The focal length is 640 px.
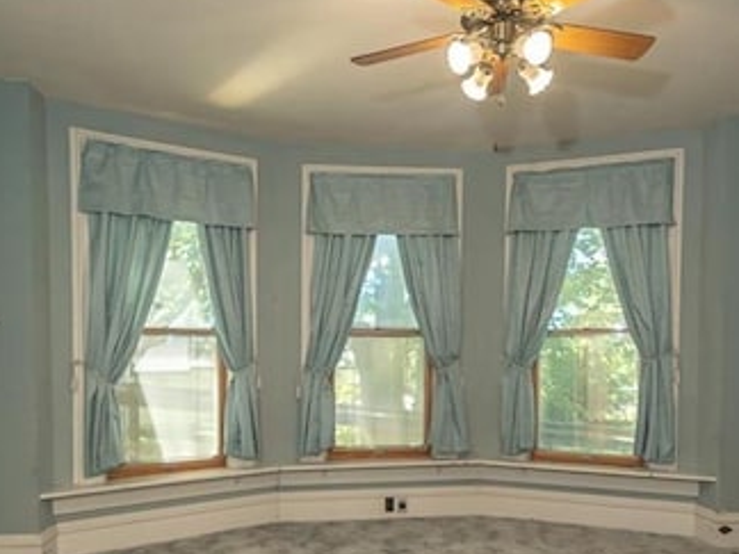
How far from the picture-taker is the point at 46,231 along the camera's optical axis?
3.71 metres

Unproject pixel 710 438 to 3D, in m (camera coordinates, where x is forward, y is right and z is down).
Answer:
(3.93, 2.16, 1.03)

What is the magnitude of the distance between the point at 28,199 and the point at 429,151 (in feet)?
8.33

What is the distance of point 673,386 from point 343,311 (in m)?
2.24

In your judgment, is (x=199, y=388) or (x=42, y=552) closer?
(x=42, y=552)

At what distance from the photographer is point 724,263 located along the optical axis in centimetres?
394

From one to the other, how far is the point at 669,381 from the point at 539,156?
176 centimetres

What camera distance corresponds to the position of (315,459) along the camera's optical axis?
4344mm

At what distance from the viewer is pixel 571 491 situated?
426 centimetres

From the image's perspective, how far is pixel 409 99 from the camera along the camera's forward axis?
370cm

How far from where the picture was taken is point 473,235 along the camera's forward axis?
15.1 feet

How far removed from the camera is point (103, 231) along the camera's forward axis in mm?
3848

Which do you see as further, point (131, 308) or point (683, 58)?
point (131, 308)

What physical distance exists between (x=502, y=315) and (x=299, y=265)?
4.84ft

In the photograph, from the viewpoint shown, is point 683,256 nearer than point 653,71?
No

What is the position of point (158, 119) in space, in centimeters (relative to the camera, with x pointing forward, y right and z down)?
(410, -130, -96)

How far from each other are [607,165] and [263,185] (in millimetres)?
2342

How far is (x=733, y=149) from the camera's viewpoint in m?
3.95

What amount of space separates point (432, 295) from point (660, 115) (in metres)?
1.82

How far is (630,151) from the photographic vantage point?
434 cm

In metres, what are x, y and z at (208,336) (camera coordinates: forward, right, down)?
(4.22, -1.05, 0.40)
